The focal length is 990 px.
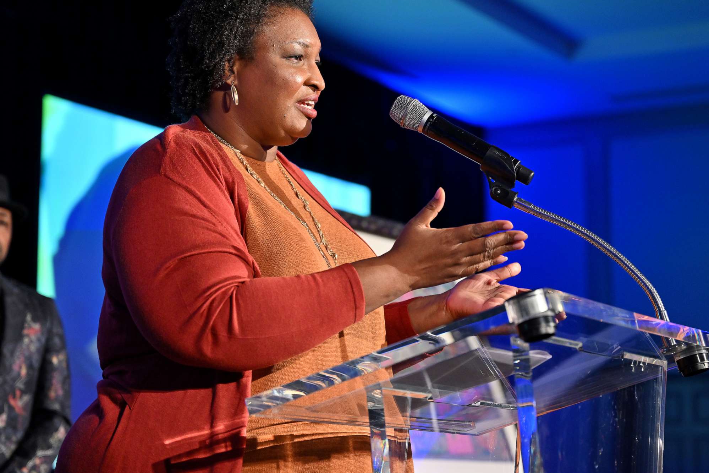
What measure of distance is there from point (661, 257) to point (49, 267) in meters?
5.20

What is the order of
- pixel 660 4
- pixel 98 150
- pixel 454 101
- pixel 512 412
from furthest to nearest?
pixel 454 101 > pixel 660 4 > pixel 98 150 > pixel 512 412

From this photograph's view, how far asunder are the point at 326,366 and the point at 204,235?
27 centimetres

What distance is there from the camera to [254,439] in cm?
131

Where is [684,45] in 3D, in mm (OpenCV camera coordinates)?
(2275, -1318, 6829)

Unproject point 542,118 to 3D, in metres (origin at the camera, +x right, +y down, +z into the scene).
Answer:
(1.63, -1.02, 8.59)

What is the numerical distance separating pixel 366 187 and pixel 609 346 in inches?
229

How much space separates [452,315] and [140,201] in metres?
0.55

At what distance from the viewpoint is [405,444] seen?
4.04ft

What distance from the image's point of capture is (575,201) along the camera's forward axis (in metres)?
8.39

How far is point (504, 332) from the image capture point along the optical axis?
1041 millimetres

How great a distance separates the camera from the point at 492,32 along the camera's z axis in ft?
21.0

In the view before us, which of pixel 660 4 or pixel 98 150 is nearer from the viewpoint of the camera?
pixel 98 150

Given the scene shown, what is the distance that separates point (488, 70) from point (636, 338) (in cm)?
617

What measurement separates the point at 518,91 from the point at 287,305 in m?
6.74

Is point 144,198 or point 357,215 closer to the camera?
point 144,198

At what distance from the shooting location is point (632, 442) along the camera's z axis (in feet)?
4.07

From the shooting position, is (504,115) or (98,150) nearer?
(98,150)

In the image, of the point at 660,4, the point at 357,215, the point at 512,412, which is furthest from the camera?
the point at 660,4

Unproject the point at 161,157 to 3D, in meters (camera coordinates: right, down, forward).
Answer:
(-0.27, -0.11, 1.37)

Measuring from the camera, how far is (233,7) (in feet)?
5.42

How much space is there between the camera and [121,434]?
50.3 inches

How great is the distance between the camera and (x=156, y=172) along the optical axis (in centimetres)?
134
